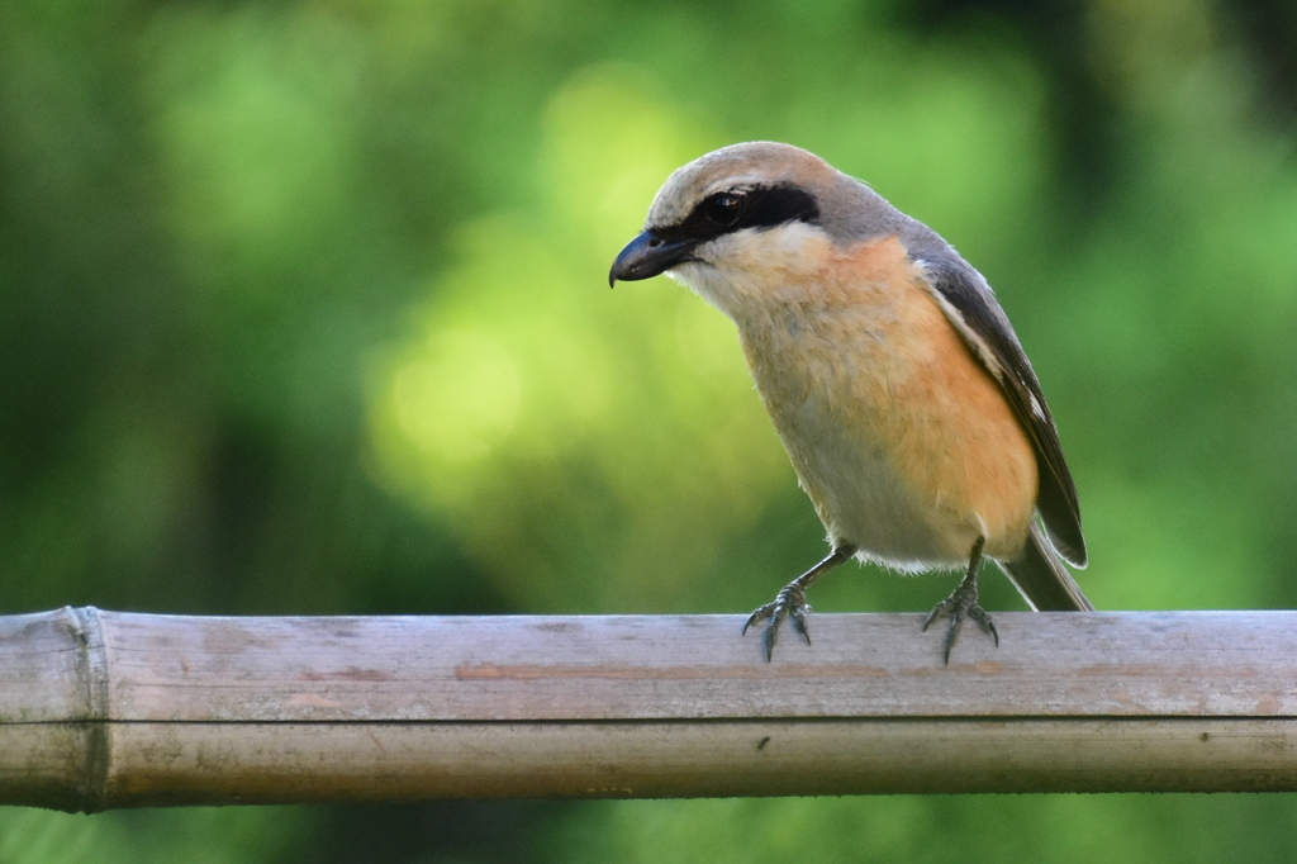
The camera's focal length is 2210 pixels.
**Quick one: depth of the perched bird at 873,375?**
424 millimetres.

